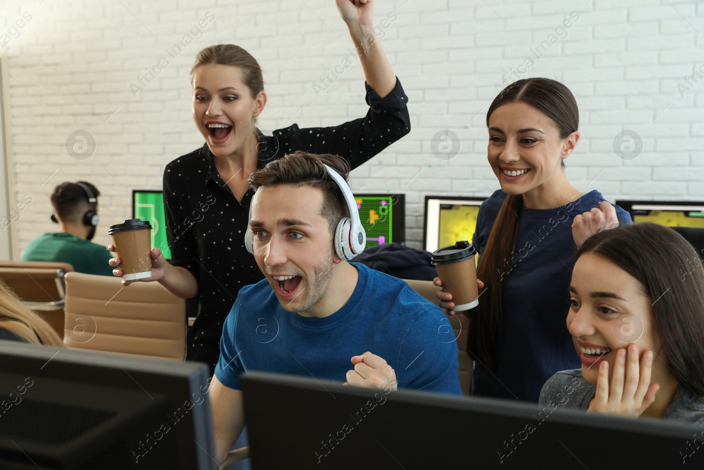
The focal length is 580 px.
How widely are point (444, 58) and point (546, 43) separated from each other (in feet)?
2.04

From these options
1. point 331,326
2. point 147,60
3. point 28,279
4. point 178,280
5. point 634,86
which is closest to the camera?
point 331,326

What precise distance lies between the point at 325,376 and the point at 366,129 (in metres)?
0.77

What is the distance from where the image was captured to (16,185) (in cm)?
511

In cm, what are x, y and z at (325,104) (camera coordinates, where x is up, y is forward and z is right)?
(91, 406, -19)

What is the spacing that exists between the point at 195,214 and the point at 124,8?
3.53 meters

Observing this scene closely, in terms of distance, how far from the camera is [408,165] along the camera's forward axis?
3886mm

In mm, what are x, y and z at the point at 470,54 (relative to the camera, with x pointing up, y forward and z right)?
(1131, 3642, 743)

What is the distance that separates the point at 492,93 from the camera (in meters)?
3.64

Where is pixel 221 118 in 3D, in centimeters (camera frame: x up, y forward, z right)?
(34, 168, -37)

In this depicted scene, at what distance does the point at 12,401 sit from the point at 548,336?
3.94ft

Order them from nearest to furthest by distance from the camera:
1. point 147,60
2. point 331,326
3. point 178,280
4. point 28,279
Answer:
point 331,326 → point 178,280 → point 28,279 → point 147,60

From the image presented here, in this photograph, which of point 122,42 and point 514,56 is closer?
point 514,56

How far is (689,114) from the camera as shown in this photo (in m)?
3.24

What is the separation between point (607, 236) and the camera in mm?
1153

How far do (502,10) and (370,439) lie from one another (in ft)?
11.5

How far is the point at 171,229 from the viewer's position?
1814 millimetres

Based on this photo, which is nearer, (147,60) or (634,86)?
(634,86)

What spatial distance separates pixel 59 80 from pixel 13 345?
498 cm

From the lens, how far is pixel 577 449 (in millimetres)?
429

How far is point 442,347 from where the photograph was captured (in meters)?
1.27

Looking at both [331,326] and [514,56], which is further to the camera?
[514,56]

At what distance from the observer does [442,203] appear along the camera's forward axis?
354 cm
